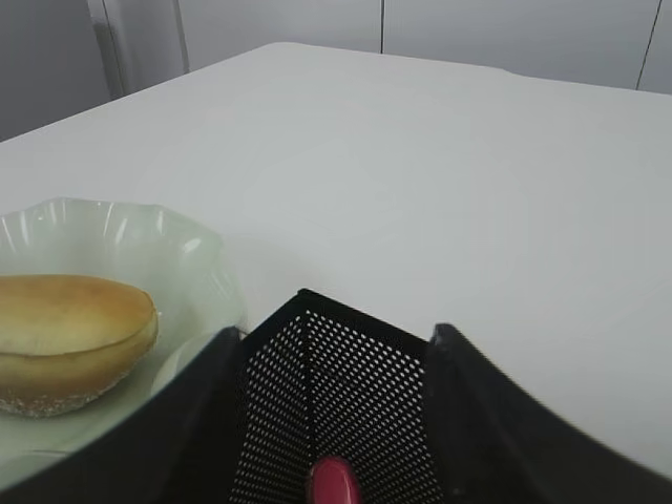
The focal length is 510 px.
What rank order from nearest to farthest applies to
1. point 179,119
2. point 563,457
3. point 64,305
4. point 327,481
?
point 563,457, point 327,481, point 64,305, point 179,119

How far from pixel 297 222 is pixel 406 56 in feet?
1.887

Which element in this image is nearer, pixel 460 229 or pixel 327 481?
pixel 327 481

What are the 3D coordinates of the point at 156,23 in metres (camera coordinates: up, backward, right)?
(0.480, -1.195, -0.417)

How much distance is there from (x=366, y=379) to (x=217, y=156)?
405 mm

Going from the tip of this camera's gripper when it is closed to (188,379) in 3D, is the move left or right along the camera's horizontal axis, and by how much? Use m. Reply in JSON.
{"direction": "left", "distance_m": 0.025}

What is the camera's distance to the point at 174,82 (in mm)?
774

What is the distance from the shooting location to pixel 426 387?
115 millimetres

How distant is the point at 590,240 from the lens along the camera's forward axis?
389mm

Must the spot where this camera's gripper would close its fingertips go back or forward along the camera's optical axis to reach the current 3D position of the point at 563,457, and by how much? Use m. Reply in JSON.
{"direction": "back", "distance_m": 0.052}

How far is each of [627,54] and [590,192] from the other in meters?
0.399

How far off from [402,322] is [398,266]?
0.192 ft

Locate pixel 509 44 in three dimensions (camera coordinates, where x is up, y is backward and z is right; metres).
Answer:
(0.290, -0.802, 0.265)

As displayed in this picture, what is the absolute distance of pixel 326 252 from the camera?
1.269 feet

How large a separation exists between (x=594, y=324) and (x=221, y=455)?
28.3 cm

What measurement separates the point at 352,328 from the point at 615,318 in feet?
0.731

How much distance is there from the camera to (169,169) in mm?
517

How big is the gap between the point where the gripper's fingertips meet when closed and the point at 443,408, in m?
0.031

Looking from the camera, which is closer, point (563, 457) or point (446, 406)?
point (563, 457)

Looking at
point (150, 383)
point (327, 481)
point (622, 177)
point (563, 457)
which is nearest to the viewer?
point (563, 457)

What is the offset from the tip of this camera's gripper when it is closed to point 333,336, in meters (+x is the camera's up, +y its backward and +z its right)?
(-0.011, -0.058, -0.001)

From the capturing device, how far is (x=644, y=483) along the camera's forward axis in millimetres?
62

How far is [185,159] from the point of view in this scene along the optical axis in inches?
21.08

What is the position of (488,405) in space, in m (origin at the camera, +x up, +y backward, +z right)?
(-0.028, -0.083, 0.024)

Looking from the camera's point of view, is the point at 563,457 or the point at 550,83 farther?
the point at 550,83

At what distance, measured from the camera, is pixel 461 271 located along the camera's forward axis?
14.33 inches

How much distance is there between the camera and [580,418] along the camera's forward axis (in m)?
0.262
